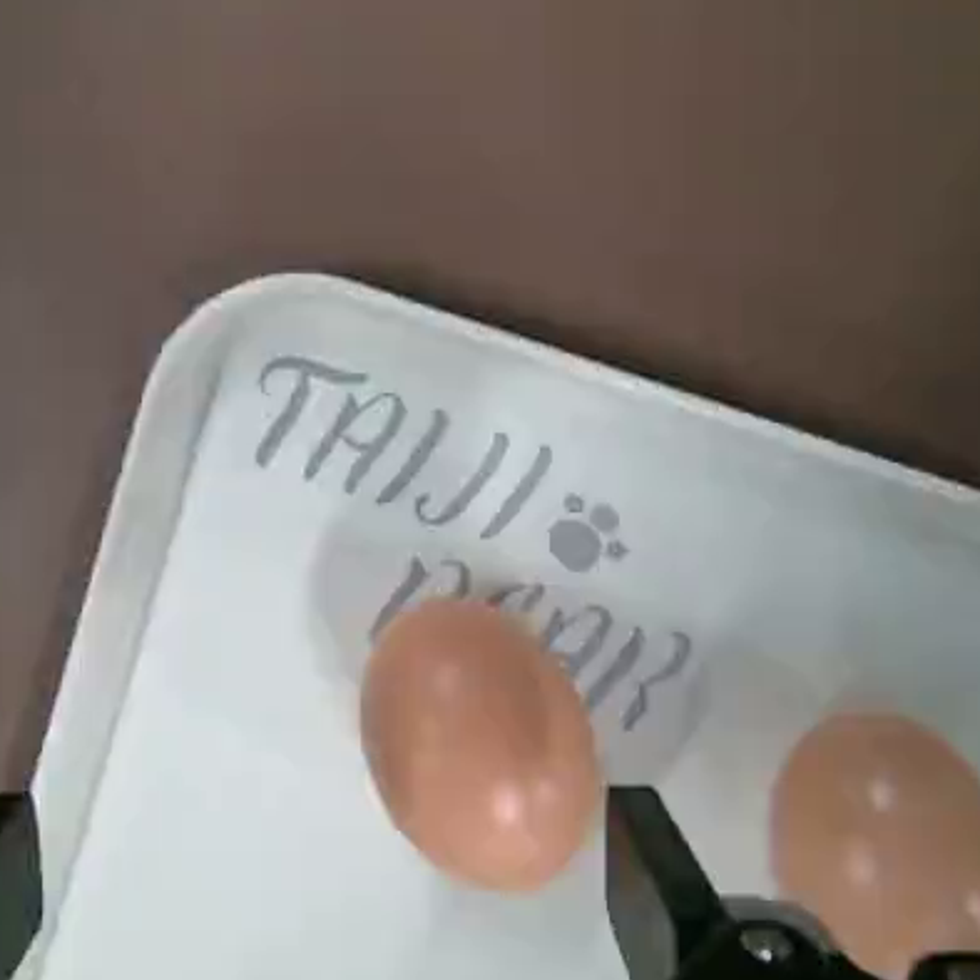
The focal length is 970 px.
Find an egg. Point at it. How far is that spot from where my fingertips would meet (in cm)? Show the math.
Where the fingertips would meet: pixel (331, 794), depth ~ 15.6 cm
Egg: pixel (471, 715), depth ~ 17.1 cm
Forward = object depth - fingertip depth = 17.1 - 15.6 = 1.5 cm
Right of the fingertips ~ 2.4 cm
Down from the fingertips ~ -0.9 cm
Distance = sqrt(forward**2 + right**2 + down**2) = sqrt(1.5**2 + 2.4**2 + (-0.9)**2) = 3.0 cm
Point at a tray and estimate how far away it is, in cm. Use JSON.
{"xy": [349, 451], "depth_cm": 20.5}
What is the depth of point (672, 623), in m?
0.20
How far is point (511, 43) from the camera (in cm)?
19.7
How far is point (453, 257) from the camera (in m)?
0.20
